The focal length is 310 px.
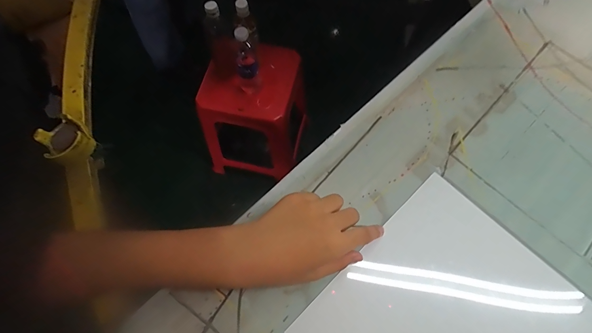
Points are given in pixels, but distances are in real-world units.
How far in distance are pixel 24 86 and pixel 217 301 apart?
125.0 cm

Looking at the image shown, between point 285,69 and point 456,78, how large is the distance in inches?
23.36

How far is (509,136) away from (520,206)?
0.092 metres

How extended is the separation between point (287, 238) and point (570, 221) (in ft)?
1.086

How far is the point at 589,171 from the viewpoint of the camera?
381 mm

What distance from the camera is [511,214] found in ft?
1.184

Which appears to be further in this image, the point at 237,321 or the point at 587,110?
the point at 587,110

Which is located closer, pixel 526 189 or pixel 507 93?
pixel 526 189

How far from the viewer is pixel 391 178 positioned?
375 millimetres

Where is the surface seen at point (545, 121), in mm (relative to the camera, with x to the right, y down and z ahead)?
(326, -59, 406)

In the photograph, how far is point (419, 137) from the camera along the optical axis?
0.395 m

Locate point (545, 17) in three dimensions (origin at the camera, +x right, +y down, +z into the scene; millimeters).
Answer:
(375, -224, 469)

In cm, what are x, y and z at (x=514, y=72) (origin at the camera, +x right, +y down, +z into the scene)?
(30.4, -13.1, 43.3)

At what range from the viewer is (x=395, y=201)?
1.199 ft

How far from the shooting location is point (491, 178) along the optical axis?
0.376 m

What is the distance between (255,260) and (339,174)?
0.158m

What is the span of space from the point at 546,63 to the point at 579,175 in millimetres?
168

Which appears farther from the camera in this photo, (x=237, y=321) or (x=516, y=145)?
(x=516, y=145)

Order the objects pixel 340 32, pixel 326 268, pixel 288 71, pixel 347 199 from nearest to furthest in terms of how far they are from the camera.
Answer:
pixel 326 268, pixel 347 199, pixel 288 71, pixel 340 32

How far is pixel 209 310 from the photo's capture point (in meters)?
0.318

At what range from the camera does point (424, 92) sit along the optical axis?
0.421 meters

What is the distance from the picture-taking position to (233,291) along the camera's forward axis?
0.326 metres

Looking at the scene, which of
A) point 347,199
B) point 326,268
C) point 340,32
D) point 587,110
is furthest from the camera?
point 340,32
